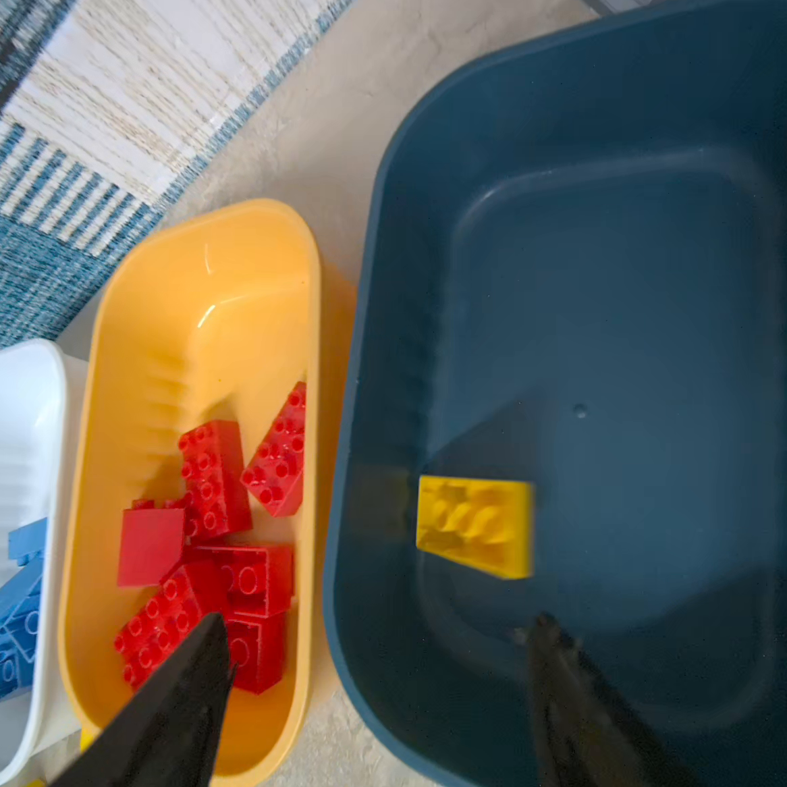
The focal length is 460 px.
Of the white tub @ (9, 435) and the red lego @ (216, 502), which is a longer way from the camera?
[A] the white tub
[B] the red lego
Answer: [A] the white tub
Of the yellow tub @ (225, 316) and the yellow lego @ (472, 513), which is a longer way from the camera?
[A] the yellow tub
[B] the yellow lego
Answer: [A] the yellow tub
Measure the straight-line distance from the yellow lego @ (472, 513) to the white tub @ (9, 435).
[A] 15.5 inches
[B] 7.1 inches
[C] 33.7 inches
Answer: [A] 15.5 inches
